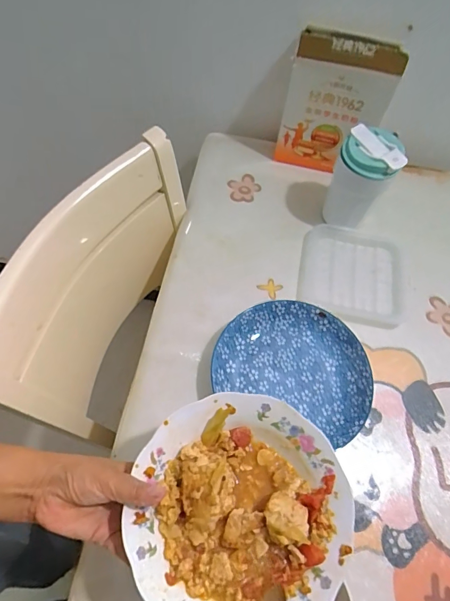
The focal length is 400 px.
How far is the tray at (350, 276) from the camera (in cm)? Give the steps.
Opposite edges: (298, 278), (402, 278)
Real size: about 15.9 cm
Size in the image = 402 - 298 = 104 px
Depth = focal length * real size / size in the image = 400 * 15.9 / 104 = 61.2 cm
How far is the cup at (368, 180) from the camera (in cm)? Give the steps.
Opposite edges: (382, 129), (350, 228)
Real size: about 15.6 cm
Size in the image = sqrt((382 - 350)^2 + (228 - 129)^2) = 104 px
Depth = focal length * real size / size in the image = 400 * 15.6 / 104 = 60.0 cm
